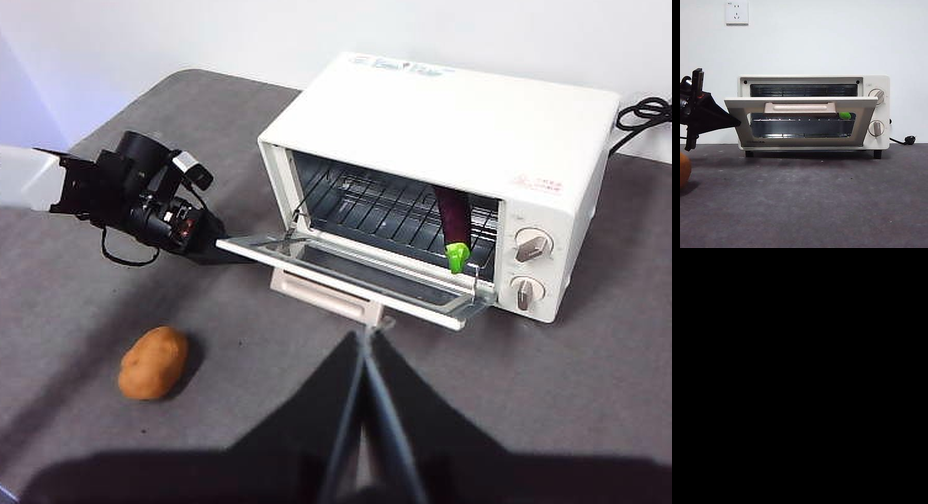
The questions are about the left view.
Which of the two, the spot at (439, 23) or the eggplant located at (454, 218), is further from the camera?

the spot at (439, 23)

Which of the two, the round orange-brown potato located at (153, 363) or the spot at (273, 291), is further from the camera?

the spot at (273, 291)

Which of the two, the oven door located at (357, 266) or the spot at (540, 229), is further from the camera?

the oven door located at (357, 266)

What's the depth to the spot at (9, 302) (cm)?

80.3 cm

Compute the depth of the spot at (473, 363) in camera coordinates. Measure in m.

0.632 m

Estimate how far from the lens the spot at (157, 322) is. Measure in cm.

74.0 cm

